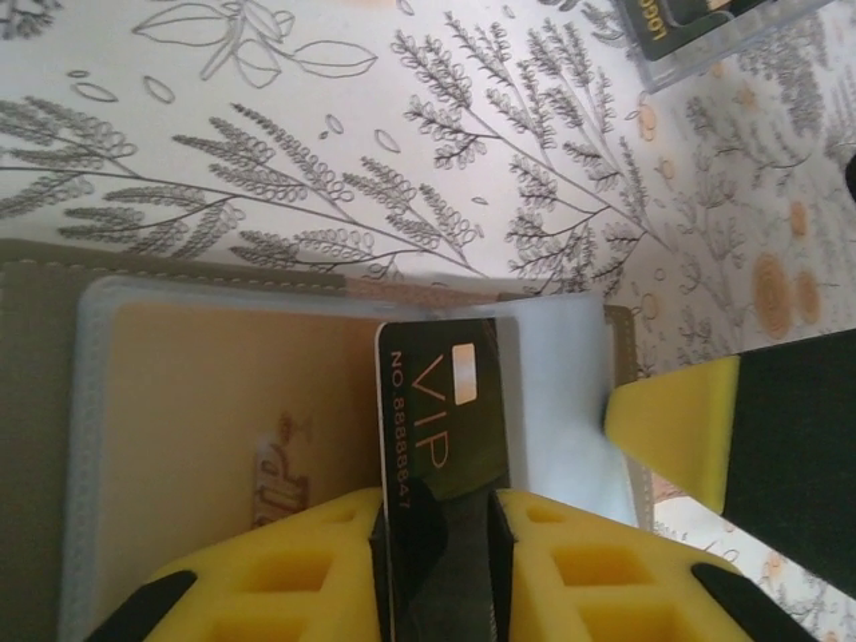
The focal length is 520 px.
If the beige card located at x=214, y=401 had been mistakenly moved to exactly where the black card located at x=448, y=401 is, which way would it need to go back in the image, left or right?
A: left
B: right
A
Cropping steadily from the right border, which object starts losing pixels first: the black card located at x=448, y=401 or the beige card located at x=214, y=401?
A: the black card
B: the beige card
A
